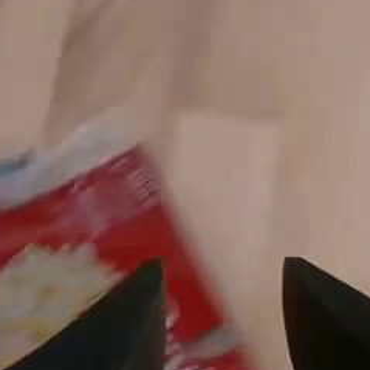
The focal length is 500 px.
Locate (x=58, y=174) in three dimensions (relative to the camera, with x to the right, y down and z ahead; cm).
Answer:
(-4.9, -0.4, 19.4)

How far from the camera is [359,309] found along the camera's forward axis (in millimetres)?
79

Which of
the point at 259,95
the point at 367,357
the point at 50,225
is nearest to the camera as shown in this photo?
the point at 367,357

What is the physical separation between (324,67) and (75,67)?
103 mm

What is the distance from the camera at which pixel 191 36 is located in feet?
0.686

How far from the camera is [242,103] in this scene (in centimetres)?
20.6

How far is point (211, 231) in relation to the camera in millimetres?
197

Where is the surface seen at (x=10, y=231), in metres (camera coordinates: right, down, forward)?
(-0.063, 0.017, 0.182)

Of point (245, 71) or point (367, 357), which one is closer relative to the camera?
point (367, 357)

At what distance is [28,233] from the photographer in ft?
0.598

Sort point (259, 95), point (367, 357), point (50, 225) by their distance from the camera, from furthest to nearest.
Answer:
point (259, 95) > point (50, 225) > point (367, 357)

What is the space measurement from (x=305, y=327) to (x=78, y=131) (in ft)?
0.443

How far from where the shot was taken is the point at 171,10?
211mm

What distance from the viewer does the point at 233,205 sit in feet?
0.653

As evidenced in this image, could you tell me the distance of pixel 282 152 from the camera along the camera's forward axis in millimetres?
204

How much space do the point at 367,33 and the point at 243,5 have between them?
0.054 m

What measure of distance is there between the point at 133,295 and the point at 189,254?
0.103 meters

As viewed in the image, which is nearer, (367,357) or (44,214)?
(367,357)

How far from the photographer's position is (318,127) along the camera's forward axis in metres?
0.206

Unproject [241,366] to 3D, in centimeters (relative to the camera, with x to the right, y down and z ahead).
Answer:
(2.0, 6.5, 18.0)

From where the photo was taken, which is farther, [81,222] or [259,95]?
[259,95]

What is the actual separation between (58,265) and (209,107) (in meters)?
0.086
